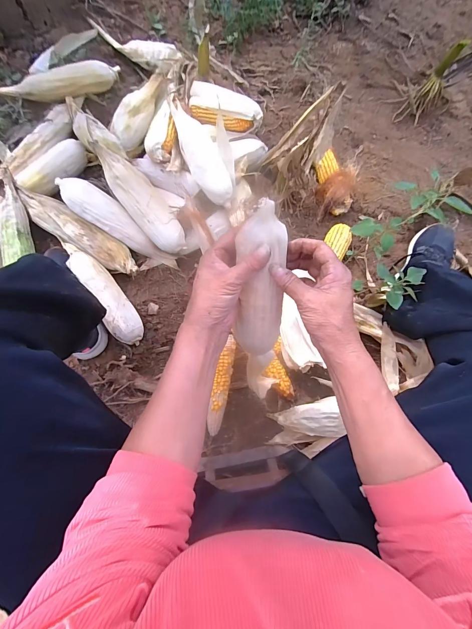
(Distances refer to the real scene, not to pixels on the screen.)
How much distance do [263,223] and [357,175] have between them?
626mm

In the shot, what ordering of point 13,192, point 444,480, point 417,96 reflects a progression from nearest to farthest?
point 444,480 < point 13,192 < point 417,96

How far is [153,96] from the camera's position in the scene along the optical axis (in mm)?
718

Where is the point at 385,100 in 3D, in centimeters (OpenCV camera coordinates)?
(42.7, -61.1, 85.6)

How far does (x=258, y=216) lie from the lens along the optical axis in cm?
31.0

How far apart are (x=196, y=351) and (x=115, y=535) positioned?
166 millimetres

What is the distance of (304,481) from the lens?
387mm

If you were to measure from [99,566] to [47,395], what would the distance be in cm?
15.2

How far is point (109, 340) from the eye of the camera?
0.630 metres

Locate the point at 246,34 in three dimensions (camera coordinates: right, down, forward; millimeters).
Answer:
(29, -790, 846)

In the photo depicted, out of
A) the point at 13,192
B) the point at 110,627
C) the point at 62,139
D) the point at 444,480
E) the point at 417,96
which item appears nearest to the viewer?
the point at 110,627

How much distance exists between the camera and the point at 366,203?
770mm

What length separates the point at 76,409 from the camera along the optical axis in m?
0.303

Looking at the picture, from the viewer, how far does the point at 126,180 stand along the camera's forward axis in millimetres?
618

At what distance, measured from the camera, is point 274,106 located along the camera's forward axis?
0.830 m

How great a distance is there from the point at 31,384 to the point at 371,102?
41.52 inches

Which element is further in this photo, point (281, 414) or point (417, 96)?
point (417, 96)

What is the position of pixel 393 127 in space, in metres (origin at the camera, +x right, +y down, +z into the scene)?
(0.442, -0.524, 0.842)

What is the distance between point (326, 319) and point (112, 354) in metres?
0.485

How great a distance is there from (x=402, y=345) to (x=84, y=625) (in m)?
0.653

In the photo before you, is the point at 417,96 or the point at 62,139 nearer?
the point at 62,139

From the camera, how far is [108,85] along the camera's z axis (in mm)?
768

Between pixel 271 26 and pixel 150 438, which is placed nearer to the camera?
pixel 150 438
